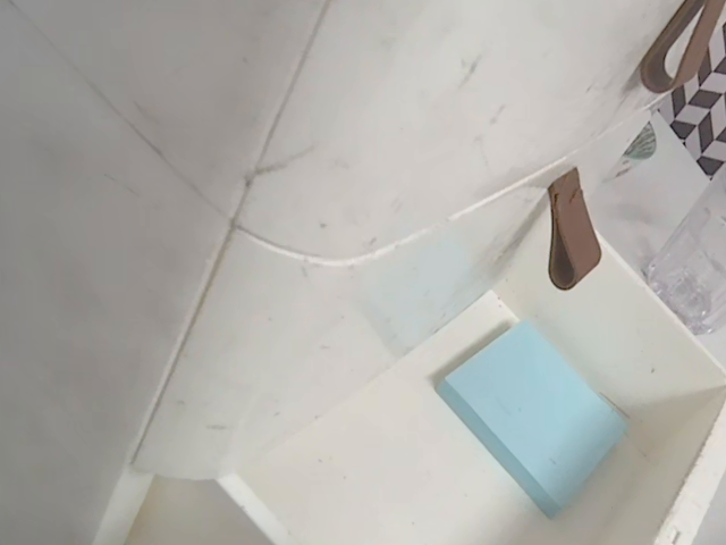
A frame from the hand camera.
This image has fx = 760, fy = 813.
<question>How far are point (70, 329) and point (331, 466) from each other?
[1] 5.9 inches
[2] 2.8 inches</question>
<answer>1</answer>
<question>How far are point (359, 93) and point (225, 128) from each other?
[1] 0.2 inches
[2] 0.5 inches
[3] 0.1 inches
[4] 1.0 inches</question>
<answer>4</answer>
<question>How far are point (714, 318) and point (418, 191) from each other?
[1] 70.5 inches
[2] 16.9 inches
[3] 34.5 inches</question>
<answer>2</answer>
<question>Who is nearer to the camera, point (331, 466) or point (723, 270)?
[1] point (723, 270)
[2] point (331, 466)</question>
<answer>2</answer>
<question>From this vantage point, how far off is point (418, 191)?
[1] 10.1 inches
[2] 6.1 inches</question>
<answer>2</answer>
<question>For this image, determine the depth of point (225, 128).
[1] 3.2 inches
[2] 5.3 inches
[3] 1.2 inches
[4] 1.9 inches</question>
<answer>2</answer>
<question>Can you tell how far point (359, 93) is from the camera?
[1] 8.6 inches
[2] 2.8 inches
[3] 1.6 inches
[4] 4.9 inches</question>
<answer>4</answer>
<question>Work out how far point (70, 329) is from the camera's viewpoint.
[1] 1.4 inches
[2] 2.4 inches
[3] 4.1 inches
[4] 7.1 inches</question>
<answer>4</answer>
